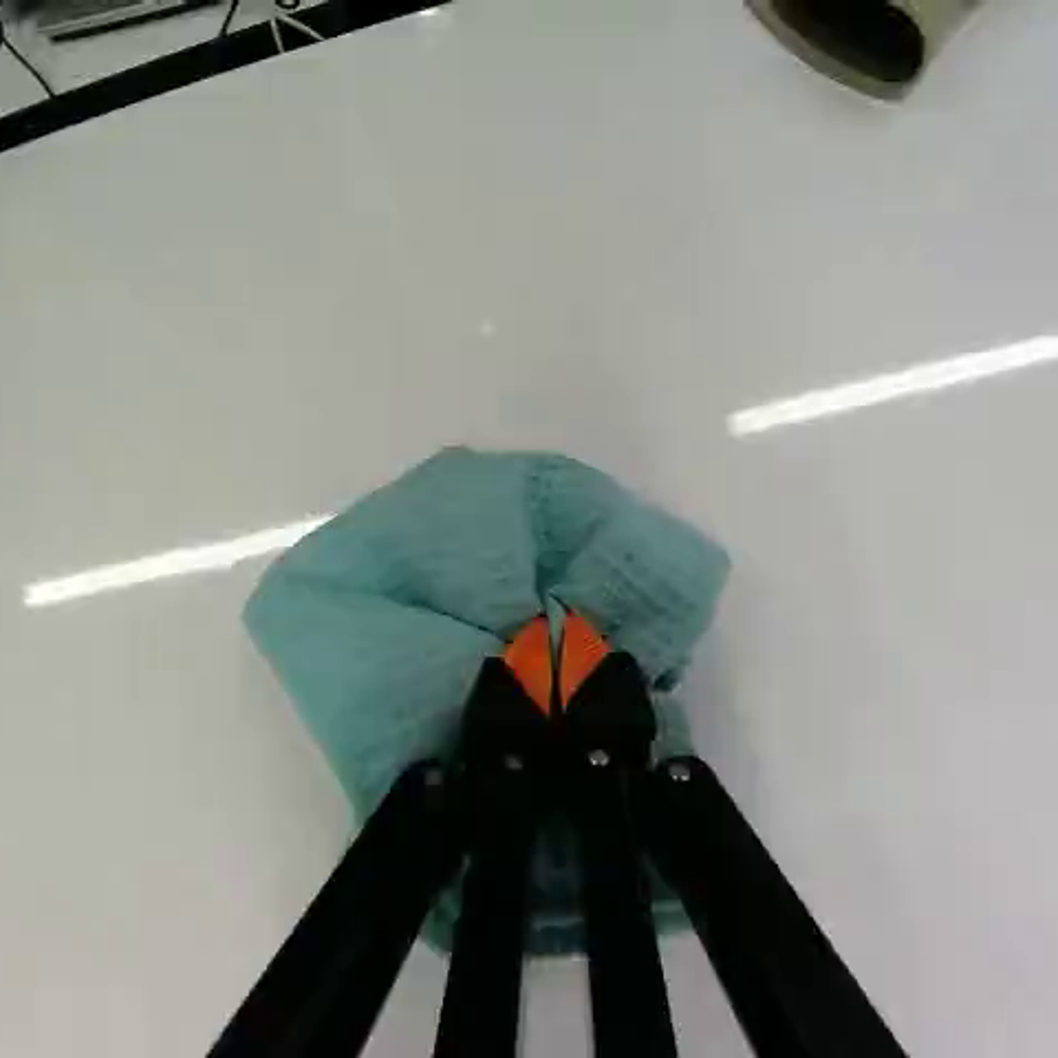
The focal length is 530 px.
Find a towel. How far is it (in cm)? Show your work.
Pixel: (386, 631)
Opposite edges: (267, 662), (727, 567)
Span in pixels = sqrt((727 - 267)**2 + (662 - 567)**2) = 470 px
Physical span ~ 16.3 cm
Distance from the camera = focal length * physical span / span in pixels = 530 * 16.3 / 470 = 18.4 cm
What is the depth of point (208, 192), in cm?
29.3
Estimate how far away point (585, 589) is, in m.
0.169
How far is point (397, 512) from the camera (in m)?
0.189
